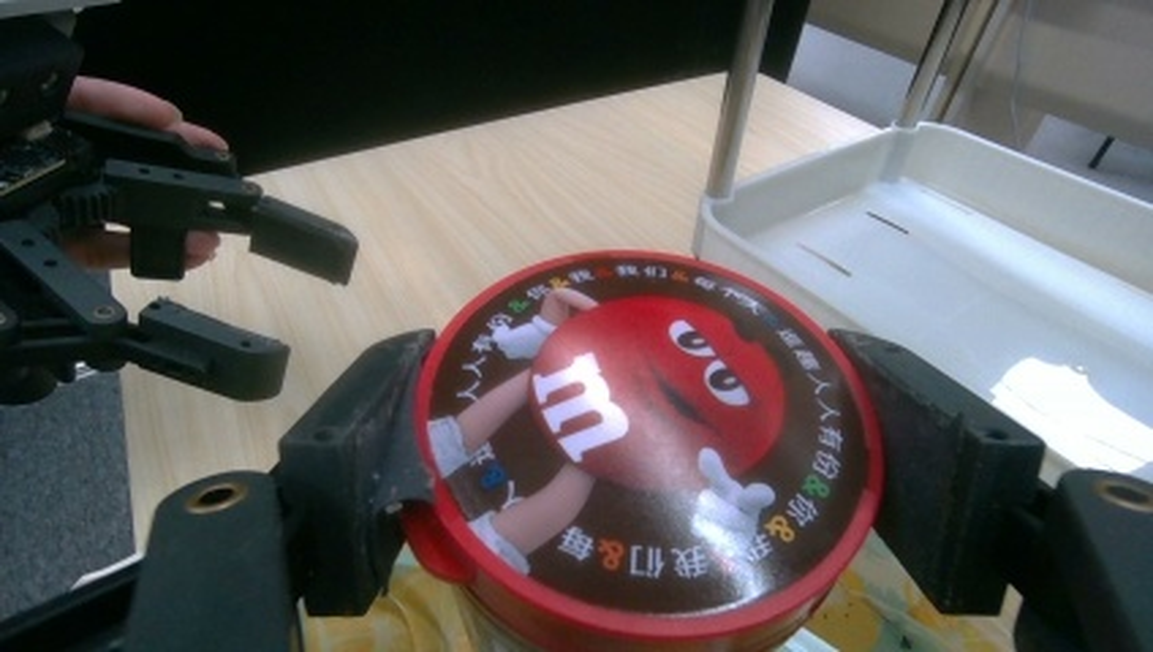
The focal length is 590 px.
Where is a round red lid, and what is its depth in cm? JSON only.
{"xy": [640, 436], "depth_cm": 7.8}
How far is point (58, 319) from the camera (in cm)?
16.6
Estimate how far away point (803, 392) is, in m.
0.084
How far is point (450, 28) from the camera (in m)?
0.883
